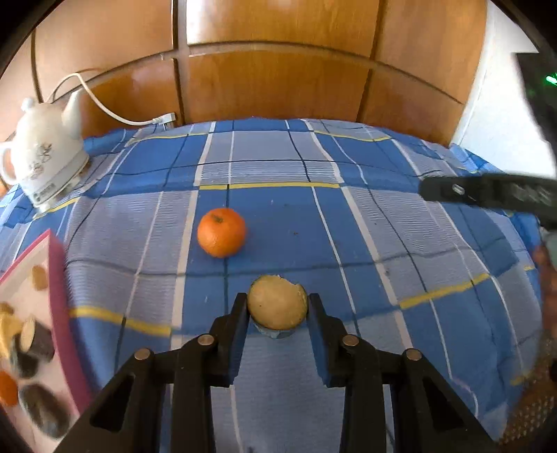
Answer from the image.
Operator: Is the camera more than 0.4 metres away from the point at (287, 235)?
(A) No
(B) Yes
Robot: (A) No
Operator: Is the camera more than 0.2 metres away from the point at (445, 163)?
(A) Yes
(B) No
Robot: (A) Yes
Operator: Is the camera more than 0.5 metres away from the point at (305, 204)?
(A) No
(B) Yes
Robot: (A) No
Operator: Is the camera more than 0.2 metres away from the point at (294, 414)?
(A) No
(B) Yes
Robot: (A) No
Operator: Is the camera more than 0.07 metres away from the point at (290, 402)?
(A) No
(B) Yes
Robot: (B) Yes
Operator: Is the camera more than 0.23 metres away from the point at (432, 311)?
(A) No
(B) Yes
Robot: (A) No
